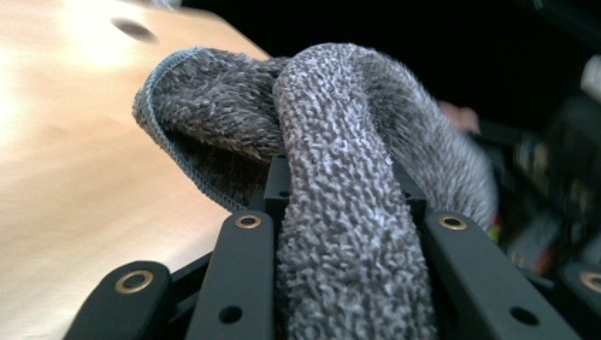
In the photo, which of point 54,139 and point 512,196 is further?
point 54,139

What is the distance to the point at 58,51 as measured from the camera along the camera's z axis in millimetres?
285

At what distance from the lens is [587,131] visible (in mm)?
139

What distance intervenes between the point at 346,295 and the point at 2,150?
23.8cm

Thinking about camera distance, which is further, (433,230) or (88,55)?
(88,55)

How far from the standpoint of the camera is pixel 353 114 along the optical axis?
0.10 metres

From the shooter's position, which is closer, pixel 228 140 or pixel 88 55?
pixel 228 140

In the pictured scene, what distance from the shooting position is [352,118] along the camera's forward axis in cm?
9.5

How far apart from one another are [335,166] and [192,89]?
8.7 cm

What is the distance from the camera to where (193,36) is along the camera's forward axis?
1.535 ft

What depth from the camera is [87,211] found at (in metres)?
0.19

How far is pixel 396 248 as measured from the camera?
6.7cm

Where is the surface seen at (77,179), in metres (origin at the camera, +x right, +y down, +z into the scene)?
(-0.149, 0.006, 0.204)

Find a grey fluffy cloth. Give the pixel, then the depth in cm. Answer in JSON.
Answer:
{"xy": [340, 184], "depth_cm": 7.9}

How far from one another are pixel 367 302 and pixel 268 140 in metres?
0.07

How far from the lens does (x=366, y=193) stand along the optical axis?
77 mm

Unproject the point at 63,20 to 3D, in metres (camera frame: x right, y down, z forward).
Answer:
(-0.251, -0.159, 0.323)

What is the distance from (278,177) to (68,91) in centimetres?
25.7
